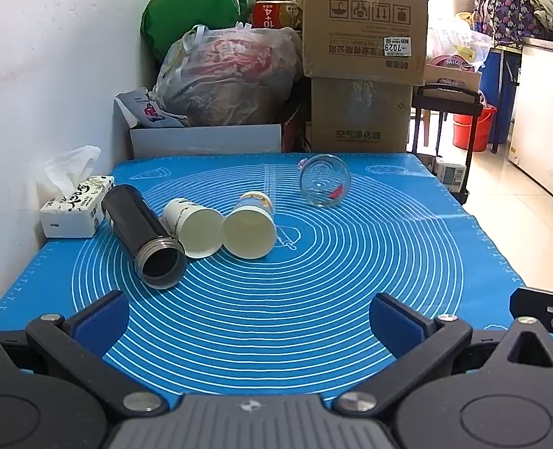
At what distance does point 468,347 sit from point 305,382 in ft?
0.821

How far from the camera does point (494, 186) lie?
5.924ft

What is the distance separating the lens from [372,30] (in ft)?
2.162

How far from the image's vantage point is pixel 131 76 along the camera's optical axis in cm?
85.9

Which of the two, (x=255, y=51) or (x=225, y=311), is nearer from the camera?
(x=225, y=311)

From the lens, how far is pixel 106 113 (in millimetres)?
739

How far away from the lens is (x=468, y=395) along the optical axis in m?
0.059

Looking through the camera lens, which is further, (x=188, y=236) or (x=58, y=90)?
(x=58, y=90)

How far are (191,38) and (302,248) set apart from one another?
64.1 centimetres

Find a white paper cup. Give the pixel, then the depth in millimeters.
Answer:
[194,221], 456 millimeters

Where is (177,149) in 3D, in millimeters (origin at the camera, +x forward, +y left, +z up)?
(832, 234, 176)

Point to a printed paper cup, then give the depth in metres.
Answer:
(250, 225), 0.459 metres

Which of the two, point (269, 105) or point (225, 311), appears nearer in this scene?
point (225, 311)

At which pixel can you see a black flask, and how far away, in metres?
(142,231), 0.420 metres

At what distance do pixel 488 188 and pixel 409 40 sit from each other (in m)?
1.447

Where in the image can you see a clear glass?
[324,180]

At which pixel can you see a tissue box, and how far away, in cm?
(76, 207), 49.7 cm

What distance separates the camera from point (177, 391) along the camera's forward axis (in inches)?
11.77

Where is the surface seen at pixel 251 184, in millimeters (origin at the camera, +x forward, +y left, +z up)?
(681, 47, 75)

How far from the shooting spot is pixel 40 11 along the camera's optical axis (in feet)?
1.434

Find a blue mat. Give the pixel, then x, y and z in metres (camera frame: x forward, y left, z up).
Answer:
(299, 294), at (0.417, -0.027, -0.081)

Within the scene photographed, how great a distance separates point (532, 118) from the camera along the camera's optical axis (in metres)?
1.804

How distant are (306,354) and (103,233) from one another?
14.73 inches
